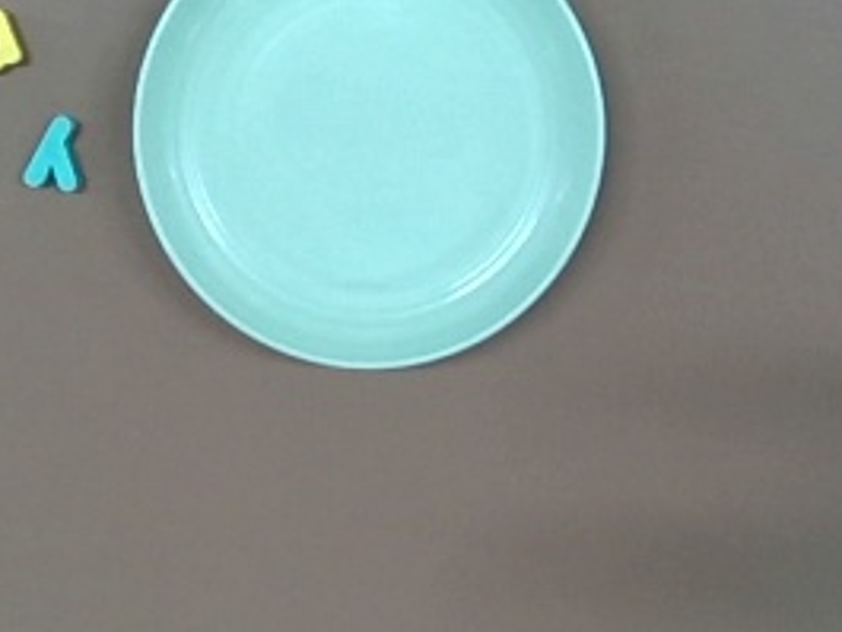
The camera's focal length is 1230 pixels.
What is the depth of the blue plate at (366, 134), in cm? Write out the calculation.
Actual size ≈ 19.8 cm
Edges: (135, 131), (602, 131)
Size in the image = 602 - 135 = 467 px
Depth = focal length × actual size / size in the image = 1230 × 19.8 / 467 = 52.1 cm
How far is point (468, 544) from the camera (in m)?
0.592
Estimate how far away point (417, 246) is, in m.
0.553
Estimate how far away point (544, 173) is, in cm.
53.9
